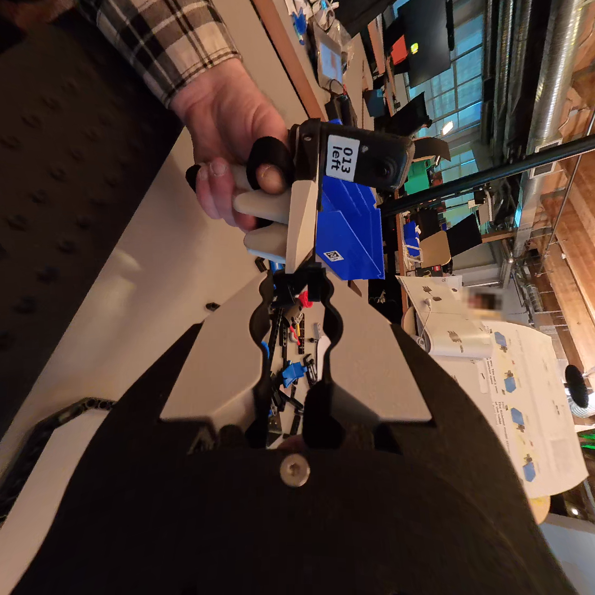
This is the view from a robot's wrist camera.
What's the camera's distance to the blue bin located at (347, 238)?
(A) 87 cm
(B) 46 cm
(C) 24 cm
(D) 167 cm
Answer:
B
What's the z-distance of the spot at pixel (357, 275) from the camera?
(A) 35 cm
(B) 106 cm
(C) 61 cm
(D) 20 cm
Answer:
C
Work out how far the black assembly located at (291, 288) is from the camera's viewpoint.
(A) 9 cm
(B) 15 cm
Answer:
B
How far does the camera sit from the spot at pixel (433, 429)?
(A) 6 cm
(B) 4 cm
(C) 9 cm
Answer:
A
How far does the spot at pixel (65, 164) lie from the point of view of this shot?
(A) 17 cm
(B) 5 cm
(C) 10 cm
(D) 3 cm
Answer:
A
